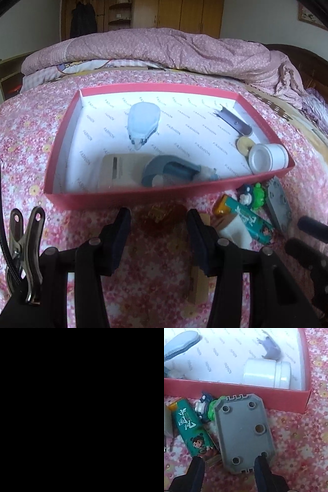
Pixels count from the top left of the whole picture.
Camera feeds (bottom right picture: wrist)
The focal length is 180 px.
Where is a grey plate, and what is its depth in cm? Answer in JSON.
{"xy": [245, 432], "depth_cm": 15.1}
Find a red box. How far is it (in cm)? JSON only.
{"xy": [198, 390], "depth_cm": 17.9}
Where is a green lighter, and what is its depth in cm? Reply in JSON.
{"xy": [192, 432], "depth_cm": 15.9}
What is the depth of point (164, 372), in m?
0.19
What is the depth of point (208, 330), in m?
0.30
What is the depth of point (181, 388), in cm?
18.4
